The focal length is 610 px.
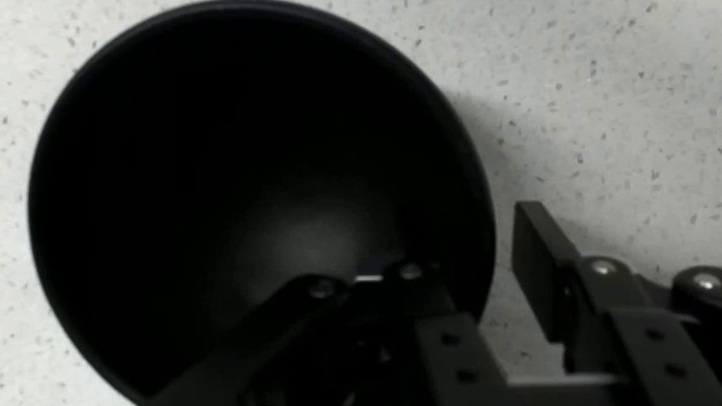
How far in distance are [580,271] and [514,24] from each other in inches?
3.88

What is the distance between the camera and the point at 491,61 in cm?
19.6

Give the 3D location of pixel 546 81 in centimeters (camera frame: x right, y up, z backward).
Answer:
(6.0, 3.9, -19.6)

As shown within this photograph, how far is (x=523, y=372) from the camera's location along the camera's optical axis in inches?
8.94

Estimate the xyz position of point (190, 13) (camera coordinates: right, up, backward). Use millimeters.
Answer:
(-40, 45, -142)

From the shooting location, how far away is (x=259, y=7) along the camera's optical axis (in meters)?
0.141

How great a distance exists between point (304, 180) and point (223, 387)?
0.107m

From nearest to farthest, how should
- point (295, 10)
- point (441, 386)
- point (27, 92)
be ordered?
1. point (441, 386)
2. point (295, 10)
3. point (27, 92)

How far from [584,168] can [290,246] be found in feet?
0.333

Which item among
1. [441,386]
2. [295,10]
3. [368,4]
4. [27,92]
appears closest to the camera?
[441,386]

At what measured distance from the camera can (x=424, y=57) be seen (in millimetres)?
198

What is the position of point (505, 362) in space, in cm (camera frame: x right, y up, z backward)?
(5.3, -5.9, -22.7)

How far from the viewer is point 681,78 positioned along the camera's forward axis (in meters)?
0.191

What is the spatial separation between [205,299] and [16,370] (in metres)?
0.112

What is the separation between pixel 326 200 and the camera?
200mm

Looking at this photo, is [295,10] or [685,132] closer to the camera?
[295,10]

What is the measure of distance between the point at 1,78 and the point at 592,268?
0.206 meters

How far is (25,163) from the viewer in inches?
8.86

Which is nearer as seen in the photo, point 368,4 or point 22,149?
point 368,4

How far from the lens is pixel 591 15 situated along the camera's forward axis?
0.189 m

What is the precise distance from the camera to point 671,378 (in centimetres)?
8.6

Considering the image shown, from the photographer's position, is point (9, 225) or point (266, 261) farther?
point (9, 225)

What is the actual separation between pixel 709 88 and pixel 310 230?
135 mm
